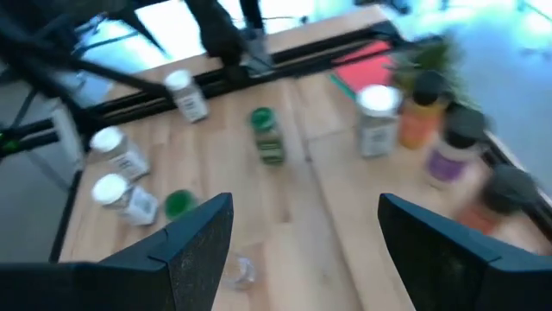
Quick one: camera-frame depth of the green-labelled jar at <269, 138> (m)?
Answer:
0.441 m
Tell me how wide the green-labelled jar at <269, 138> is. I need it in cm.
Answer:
4.2 cm
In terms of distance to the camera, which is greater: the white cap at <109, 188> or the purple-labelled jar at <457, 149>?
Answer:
the white cap
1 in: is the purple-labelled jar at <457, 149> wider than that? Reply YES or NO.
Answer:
YES
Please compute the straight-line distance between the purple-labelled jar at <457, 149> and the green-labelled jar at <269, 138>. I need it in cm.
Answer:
25.2 cm
